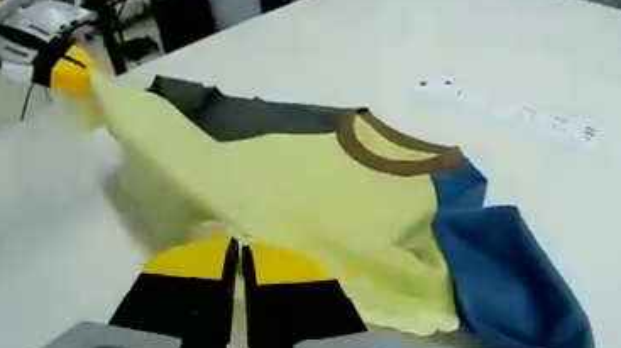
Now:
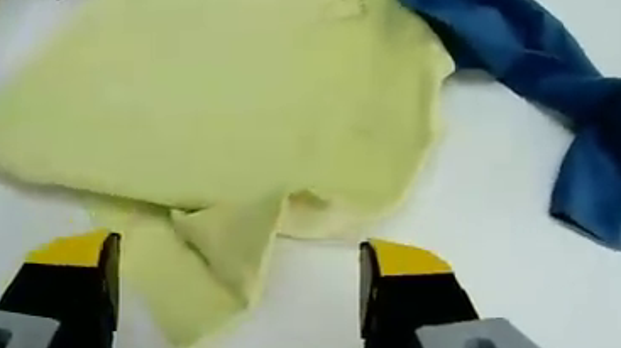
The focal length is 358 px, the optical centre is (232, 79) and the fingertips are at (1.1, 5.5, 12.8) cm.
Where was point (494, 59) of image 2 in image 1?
[495, 340]
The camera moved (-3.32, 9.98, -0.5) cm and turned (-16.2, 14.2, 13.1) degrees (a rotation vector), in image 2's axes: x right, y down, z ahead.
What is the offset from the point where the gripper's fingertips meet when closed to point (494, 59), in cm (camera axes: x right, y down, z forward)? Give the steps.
Same point in image 1: (495, 340)
Lens distortion: too large to triangulate
Depth by eye ≈ 17.4 cm
Right of the camera ≈ 15.9 cm
Down from the camera ≈ -1.2 cm
From the fingertips = (right, down, depth) - fingertips = (15.9, -1.2, 17.4) - (1.1, 5.5, 12.8) = (14.8, -6.7, 4.6) cm
If I closed now, would that point be between the fingertips? no
